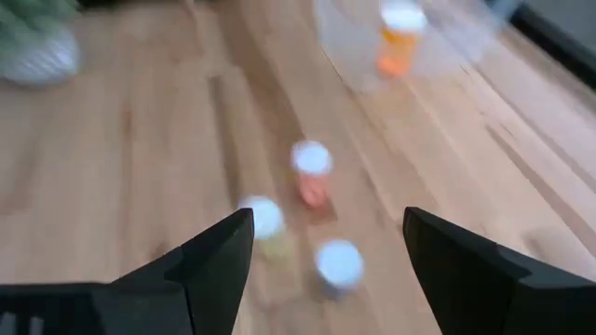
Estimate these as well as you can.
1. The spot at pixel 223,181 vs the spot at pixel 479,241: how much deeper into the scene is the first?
206 millimetres.
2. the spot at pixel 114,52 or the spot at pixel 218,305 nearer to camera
The spot at pixel 218,305.
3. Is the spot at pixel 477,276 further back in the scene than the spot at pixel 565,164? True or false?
False.
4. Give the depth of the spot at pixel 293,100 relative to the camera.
338 millimetres.
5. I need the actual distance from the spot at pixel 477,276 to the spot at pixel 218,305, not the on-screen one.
61 millimetres.
